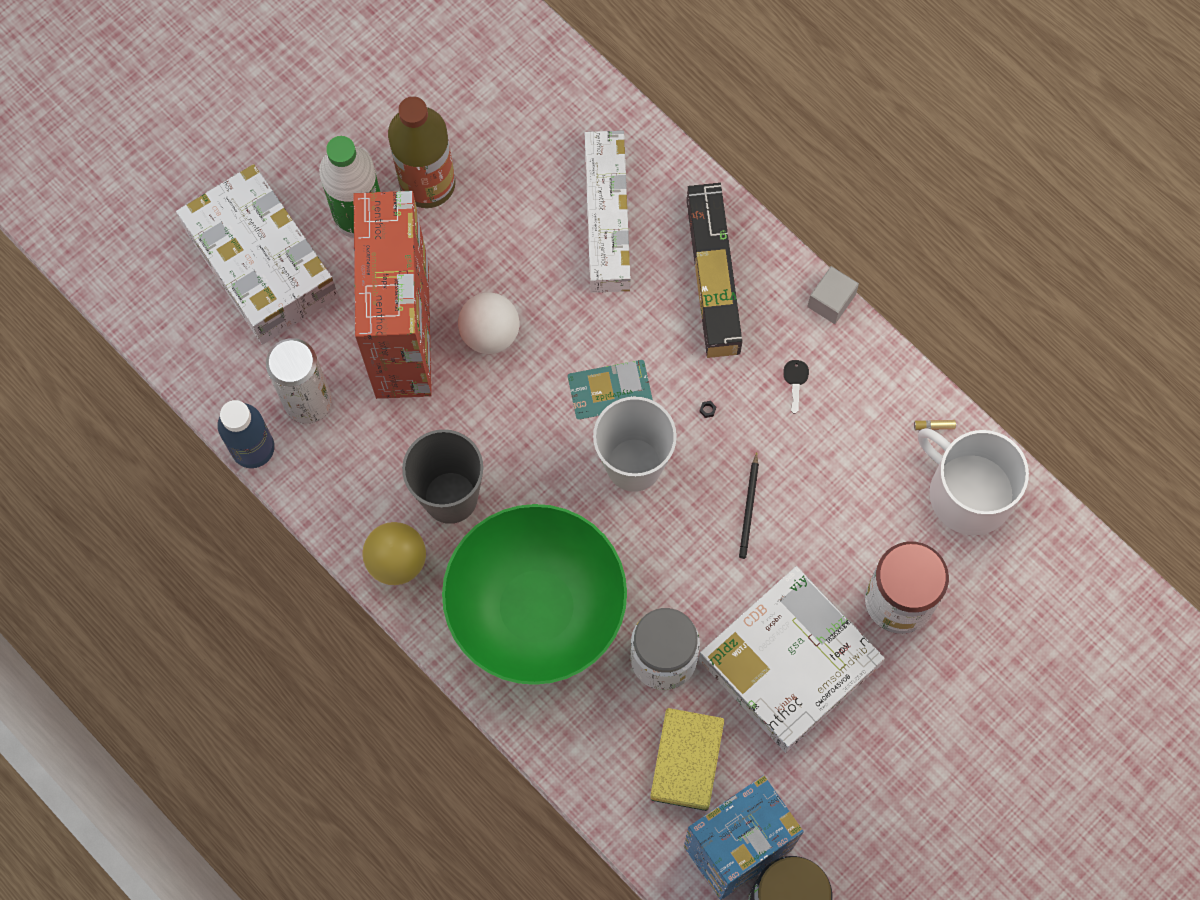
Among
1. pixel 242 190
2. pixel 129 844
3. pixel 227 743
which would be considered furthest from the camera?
pixel 227 743

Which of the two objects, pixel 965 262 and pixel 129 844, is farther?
pixel 965 262

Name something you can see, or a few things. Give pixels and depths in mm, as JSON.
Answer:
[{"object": "cup", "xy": [634, 442], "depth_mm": 2376}, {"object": "key", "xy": [795, 379], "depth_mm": 2396}]

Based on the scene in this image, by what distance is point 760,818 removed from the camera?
2101 millimetres

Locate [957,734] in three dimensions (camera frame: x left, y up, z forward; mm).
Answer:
(-372, -296, 2285)

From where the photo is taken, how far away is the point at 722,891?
7.104 feet

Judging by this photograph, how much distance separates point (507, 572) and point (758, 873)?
409 millimetres

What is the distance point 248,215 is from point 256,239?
0.098 ft

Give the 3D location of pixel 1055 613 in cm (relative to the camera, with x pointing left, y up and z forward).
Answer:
(-48.2, -17.3, 232.2)

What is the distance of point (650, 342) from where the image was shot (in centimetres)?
241.4

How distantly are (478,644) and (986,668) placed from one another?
1.749ft

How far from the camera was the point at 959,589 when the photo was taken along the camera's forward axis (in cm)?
233.0

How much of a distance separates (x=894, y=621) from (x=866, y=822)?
208 millimetres

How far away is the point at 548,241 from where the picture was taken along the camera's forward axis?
8.036ft

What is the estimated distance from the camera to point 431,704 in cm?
306.9

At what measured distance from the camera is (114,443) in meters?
3.18

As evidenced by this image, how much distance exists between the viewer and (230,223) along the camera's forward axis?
239.2 centimetres

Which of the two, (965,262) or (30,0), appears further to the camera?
(965,262)
